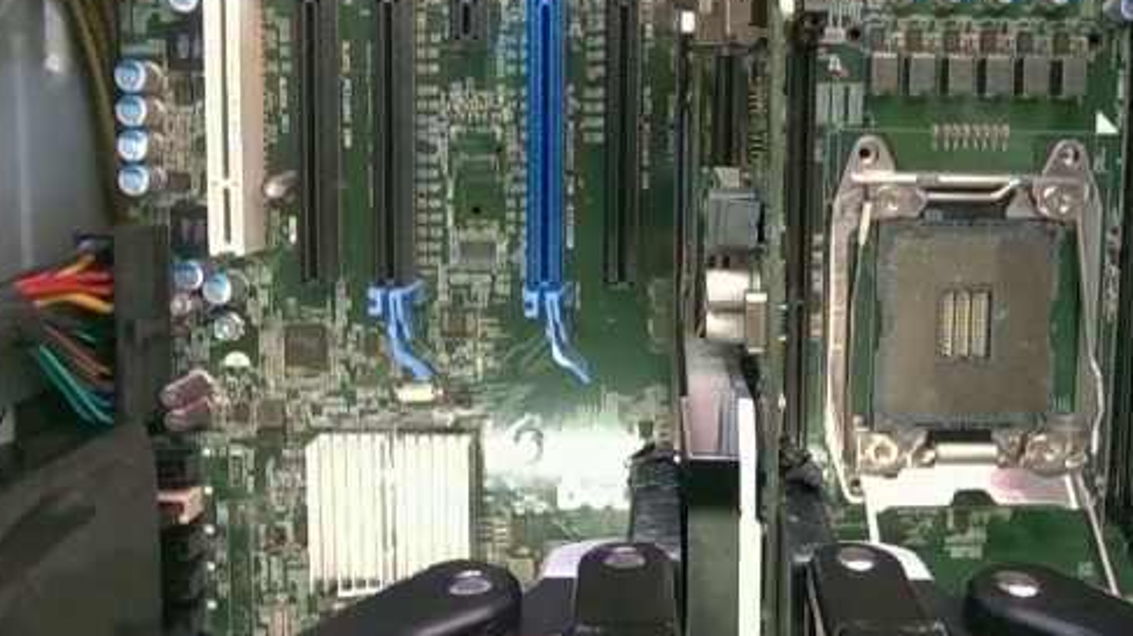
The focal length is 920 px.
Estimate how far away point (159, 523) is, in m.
0.239
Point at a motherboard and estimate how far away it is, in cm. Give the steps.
Location: (427, 362)
Opposite edges: (138, 205), (1124, 189)
Size in pixels = sqrt((1124 - 138)^2 + (205 - 189)^2) = 986 px
Physical size ≈ 27.0 cm
Depth = focal length * physical size / size in pixels = 920 * 27.0 / 986 = 25.2 cm
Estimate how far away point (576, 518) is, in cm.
25.7
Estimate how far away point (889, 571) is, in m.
0.103
